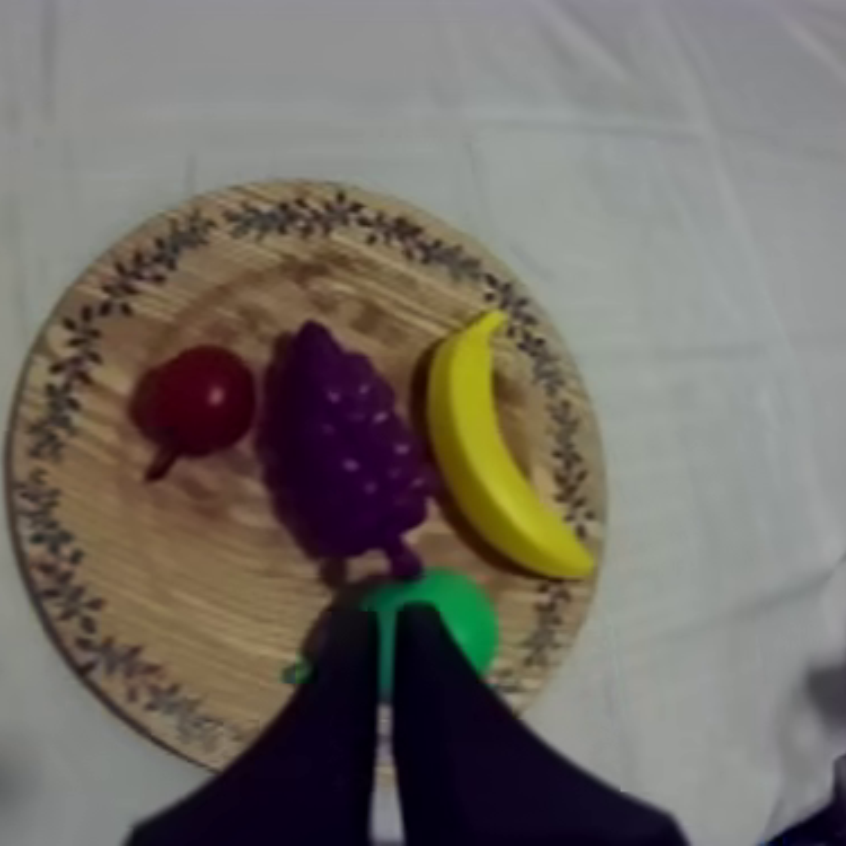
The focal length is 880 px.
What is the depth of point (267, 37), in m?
0.512
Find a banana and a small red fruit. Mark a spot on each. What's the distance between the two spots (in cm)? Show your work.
Banana: pixel (517, 524), depth: about 44.0 cm
Small red fruit: pixel (197, 395), depth: about 39.4 cm
Gap in the image plane: about 16.7 cm
Depth gap = 44.0 - 39.4 = 4.6 cm
Distance = sqrt(gap in the image plane^2 + depth gap^2) = sqrt(16.7^2 + 4.6^2) = 17.3 cm
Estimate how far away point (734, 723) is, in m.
0.512
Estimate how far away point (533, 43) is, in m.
0.596
